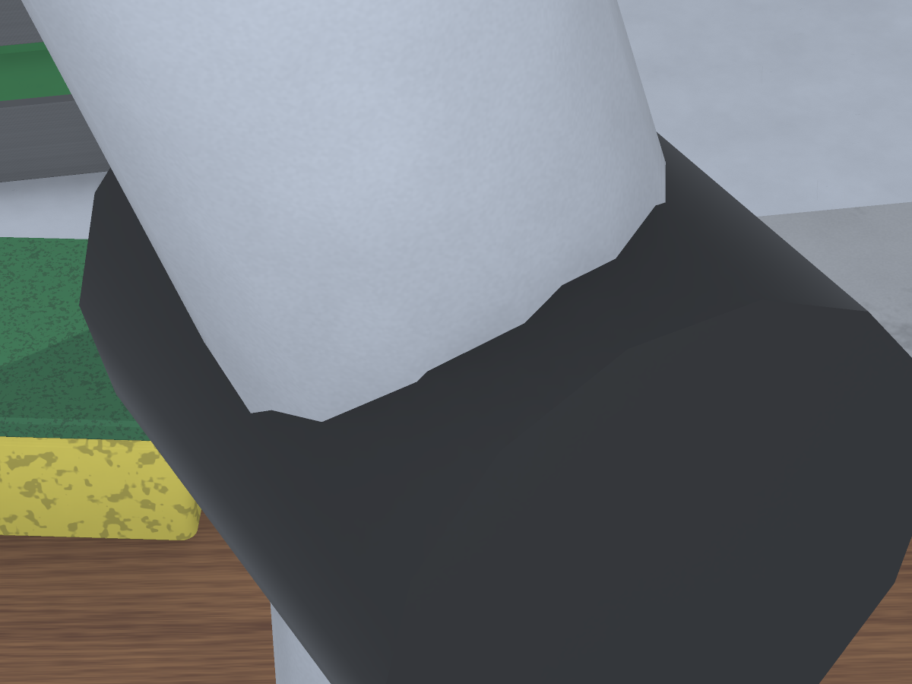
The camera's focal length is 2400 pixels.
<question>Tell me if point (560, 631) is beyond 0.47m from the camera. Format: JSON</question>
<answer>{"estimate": false}</answer>
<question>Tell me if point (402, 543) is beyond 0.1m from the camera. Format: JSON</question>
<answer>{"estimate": true}</answer>
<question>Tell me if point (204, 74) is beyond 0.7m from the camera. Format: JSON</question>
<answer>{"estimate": false}</answer>
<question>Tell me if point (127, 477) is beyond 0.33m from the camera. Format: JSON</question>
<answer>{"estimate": true}</answer>
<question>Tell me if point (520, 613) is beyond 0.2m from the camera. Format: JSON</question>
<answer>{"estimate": true}</answer>
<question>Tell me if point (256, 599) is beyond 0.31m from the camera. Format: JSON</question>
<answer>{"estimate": true}</answer>
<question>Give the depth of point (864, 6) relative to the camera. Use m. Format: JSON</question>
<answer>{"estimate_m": 2.152}</answer>
